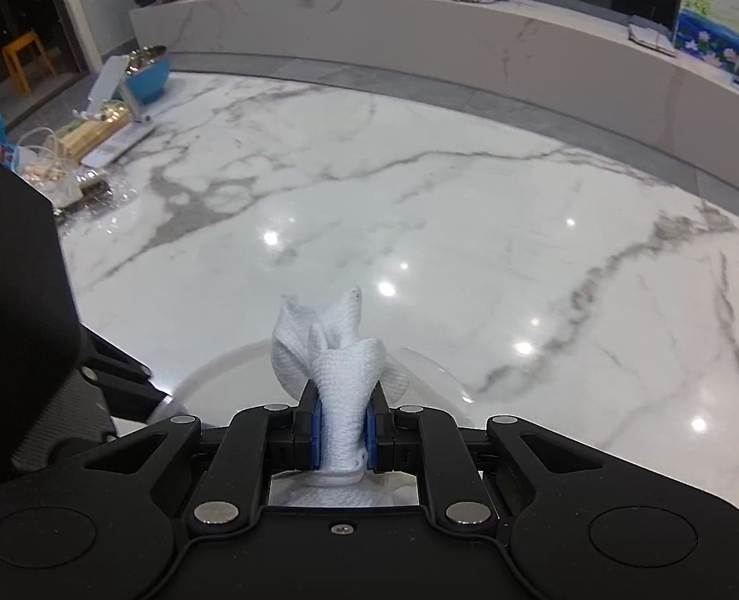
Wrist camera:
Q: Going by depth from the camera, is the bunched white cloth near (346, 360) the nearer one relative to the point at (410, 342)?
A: yes
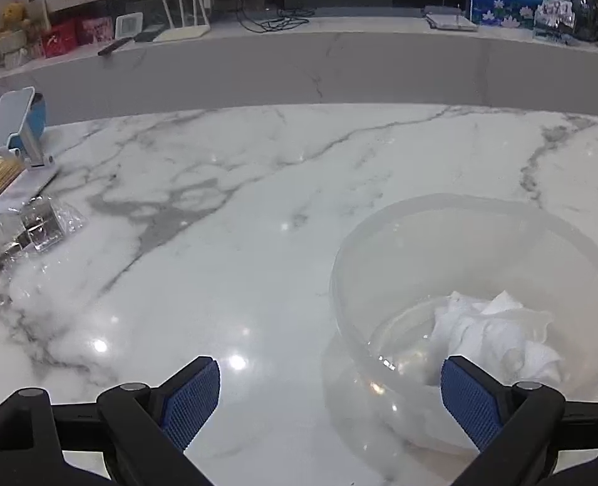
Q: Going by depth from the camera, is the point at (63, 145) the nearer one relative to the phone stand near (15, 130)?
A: no
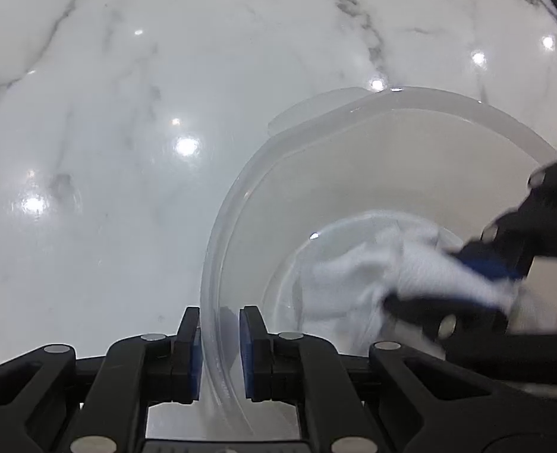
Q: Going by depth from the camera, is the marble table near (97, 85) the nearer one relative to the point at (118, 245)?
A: no
